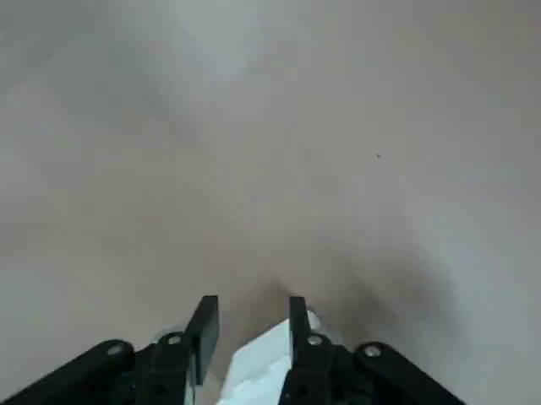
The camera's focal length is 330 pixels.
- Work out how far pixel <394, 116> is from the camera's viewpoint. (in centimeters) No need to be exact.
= 40
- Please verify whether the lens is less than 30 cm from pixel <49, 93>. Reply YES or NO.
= NO
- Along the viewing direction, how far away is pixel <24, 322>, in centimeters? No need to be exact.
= 46
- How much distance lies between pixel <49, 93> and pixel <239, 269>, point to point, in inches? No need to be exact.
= 13
